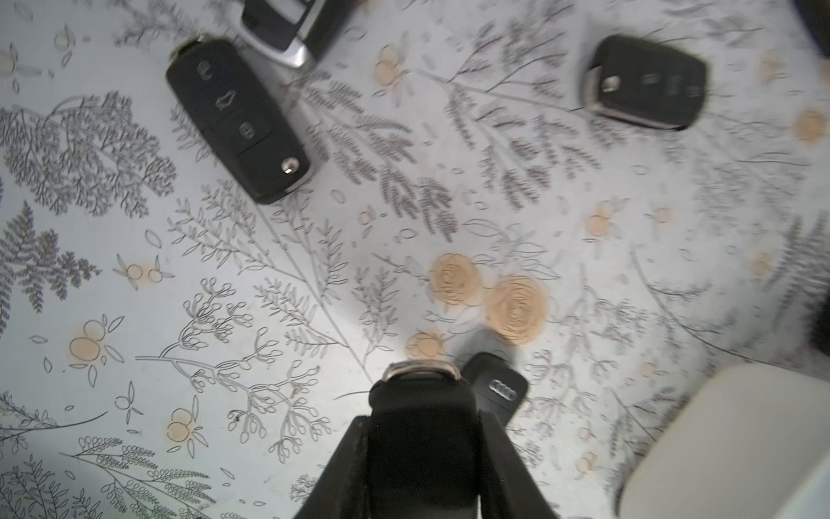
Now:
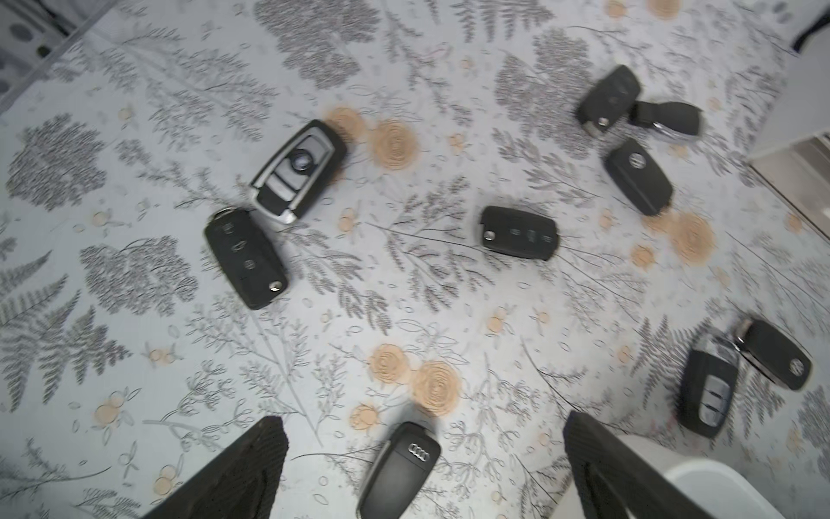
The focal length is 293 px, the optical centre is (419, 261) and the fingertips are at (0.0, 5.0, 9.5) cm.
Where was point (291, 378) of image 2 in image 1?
[324, 300]
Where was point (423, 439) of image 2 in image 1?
[508, 374]
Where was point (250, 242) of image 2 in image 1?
[243, 96]
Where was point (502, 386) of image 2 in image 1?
[600, 307]
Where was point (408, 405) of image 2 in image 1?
[479, 332]
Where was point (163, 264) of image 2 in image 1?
[117, 137]
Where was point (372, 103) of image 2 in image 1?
out of view
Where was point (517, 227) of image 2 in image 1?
[654, 69]
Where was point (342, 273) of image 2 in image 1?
[385, 152]
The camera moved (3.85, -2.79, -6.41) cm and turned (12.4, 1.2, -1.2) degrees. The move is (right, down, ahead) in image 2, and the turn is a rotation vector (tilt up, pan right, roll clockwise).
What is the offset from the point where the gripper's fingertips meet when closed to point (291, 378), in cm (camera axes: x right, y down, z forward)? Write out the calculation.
In image 1: (324, 300)
Lens distortion: small, but non-square pixels can throw off triangulation
Estimated depth: about 21.0 cm
Right of the camera: about -9.3 cm
Down from the camera: about 7.9 cm
Offset = (right, down, depth) - fingertips = (-9.3, 7.9, 21.0) - (0.0, 5.0, 9.5) = (-9.3, 2.9, 11.5) cm
Between the fingers? no
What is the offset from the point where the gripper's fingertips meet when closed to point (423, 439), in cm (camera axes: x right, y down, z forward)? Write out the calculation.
In image 1: (508, 374)
Lens distortion: small
Without the rotation = (508, 374) rotated by (-12.4, -1.2, 1.2) degrees = (508, 456)
Shift in x = 508 - 423 = 85 px
Pixels from centre = 508 - 419 = 89 px
Depth = (focal length * move right - pixels from centre * move ahead) / shift = (293 * 3.85 - 89 * (-6.41)) / 85 = (1128.05 - (-570.49)) / 85 = 1698.54 / 85 = 20.0 cm
Right of the camera: about 0.2 cm
Down from the camera: about 11.4 cm
Offset = (right, down, depth) - fingertips = (0.2, 11.4, 20.0) - (0.0, 5.0, 9.5) = (0.2, 6.4, 10.5) cm
Between the fingers? no
